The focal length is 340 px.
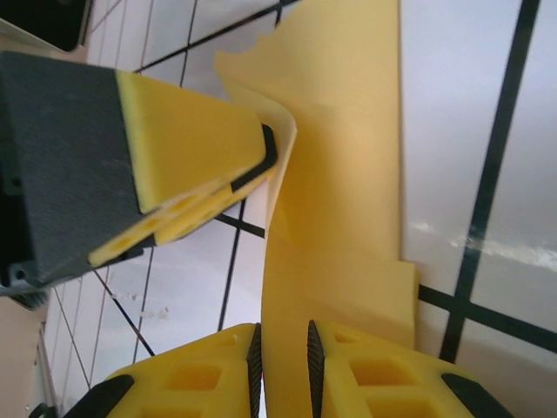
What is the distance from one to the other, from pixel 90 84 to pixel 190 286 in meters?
0.130

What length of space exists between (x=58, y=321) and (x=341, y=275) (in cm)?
52.1

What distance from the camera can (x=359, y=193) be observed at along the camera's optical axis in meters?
0.106

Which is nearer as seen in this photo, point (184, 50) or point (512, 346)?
point (512, 346)

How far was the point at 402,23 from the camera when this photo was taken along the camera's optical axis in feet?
0.340

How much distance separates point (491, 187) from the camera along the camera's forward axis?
0.264ft

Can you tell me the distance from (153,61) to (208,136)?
23.0 cm

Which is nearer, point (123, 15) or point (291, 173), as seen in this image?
point (291, 173)

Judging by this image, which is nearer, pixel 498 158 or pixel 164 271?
pixel 498 158

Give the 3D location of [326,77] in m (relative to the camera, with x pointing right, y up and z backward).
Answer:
(0.017, 0.048, -0.122)

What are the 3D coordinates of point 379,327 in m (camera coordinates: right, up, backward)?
(0.028, -0.032, -0.096)

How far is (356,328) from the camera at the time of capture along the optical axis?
0.334 feet

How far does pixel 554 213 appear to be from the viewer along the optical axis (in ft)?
0.232

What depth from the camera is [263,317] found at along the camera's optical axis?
0.126m

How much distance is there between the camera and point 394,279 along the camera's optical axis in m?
0.095

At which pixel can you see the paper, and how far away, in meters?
[348, 174], 0.110 meters

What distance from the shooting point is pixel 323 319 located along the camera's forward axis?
0.366ft

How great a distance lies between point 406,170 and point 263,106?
7.1 cm
